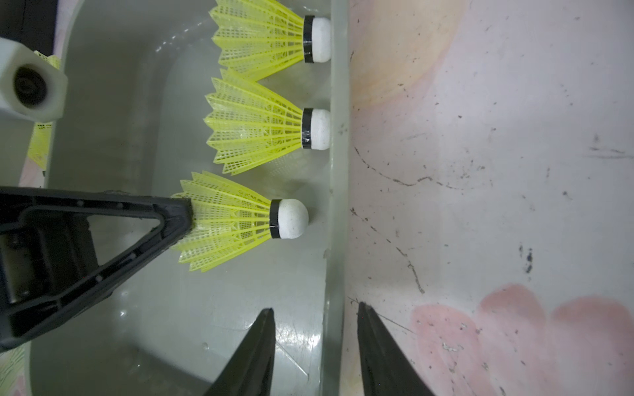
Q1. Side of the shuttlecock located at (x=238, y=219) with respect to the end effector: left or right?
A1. Left!

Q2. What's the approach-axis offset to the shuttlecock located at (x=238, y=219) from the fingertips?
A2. The shuttlecock located at (x=238, y=219) is 5.2 centimeters ahead.

